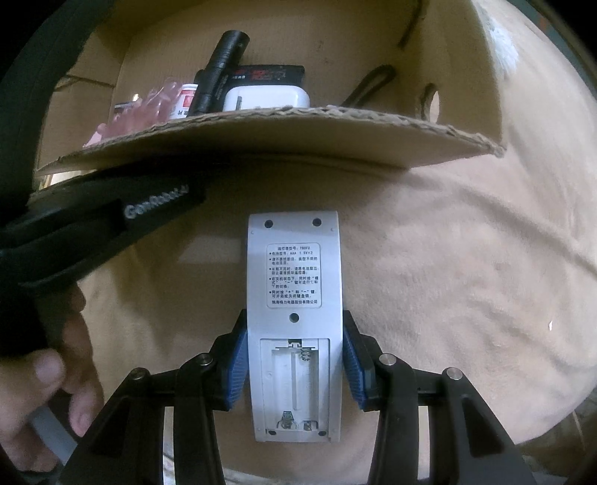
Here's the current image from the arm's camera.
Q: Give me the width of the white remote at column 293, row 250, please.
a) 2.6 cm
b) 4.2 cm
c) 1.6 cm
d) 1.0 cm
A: b
